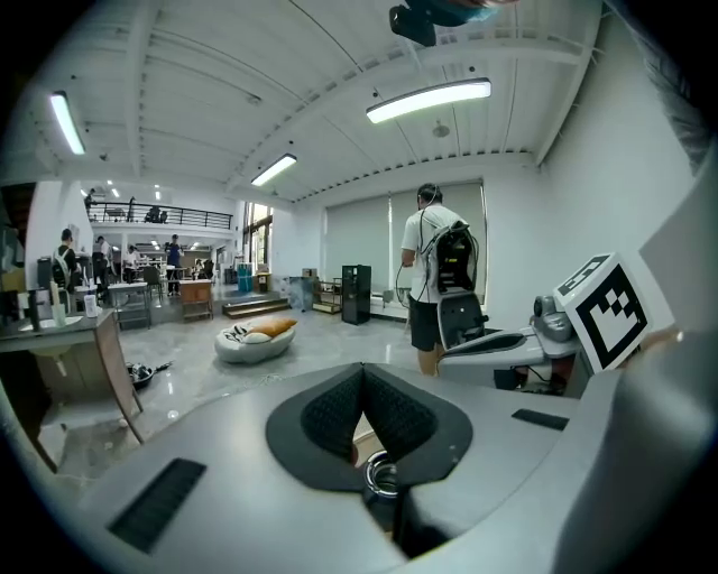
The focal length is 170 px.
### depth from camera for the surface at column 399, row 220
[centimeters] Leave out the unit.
315.4

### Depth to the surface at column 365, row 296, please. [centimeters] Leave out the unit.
310.7

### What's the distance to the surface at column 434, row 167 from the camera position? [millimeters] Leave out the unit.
2475

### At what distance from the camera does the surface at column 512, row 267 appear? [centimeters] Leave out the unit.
208.5

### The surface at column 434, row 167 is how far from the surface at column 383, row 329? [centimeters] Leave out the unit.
293.6

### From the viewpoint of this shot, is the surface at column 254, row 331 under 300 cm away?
Yes.

